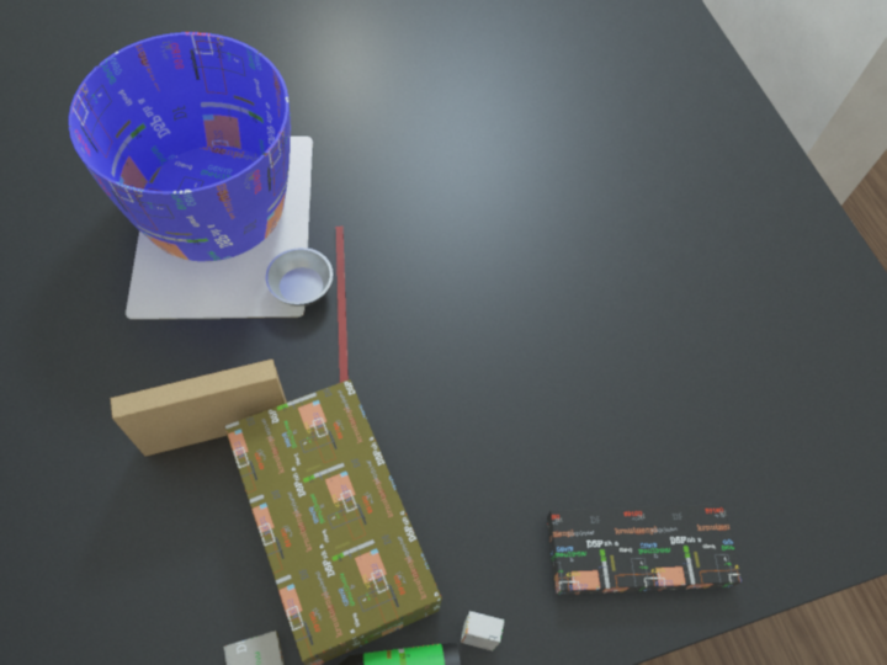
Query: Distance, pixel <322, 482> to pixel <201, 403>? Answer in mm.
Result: 149
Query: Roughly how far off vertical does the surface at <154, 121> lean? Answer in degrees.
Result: 10
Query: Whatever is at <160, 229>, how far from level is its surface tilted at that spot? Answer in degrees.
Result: 81
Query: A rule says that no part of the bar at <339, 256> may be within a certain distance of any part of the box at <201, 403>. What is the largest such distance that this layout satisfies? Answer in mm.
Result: 61
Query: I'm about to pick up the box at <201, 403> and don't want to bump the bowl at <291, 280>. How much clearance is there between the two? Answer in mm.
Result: 115
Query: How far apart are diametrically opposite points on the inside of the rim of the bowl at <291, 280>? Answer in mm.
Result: 76
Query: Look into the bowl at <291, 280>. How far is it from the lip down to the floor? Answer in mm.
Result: 24
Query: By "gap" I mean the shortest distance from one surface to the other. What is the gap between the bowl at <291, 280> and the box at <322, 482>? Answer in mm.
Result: 134
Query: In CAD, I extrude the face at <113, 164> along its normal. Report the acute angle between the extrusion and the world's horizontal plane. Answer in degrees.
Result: 10
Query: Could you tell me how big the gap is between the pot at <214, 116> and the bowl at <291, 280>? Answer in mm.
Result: 40
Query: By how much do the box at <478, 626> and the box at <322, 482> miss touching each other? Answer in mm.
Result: 29
